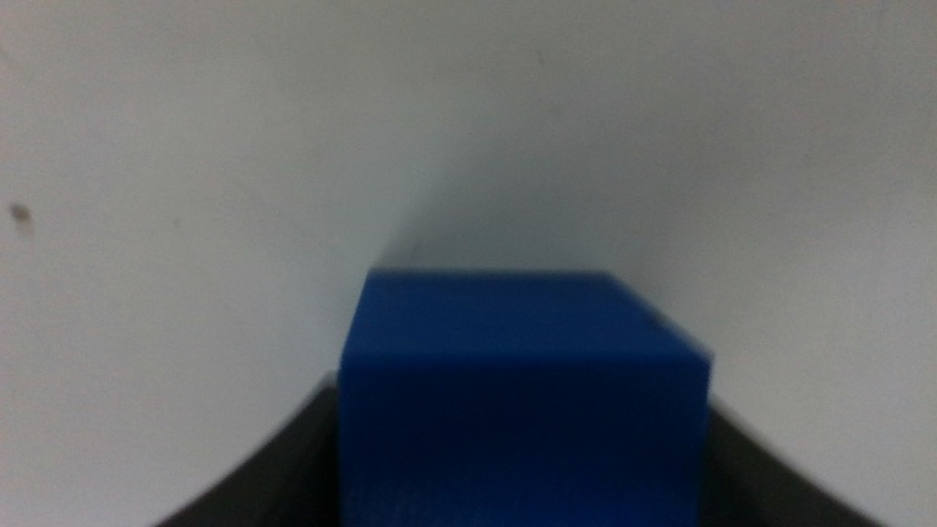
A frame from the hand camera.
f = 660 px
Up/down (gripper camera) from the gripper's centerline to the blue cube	Up
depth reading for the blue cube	94 mm
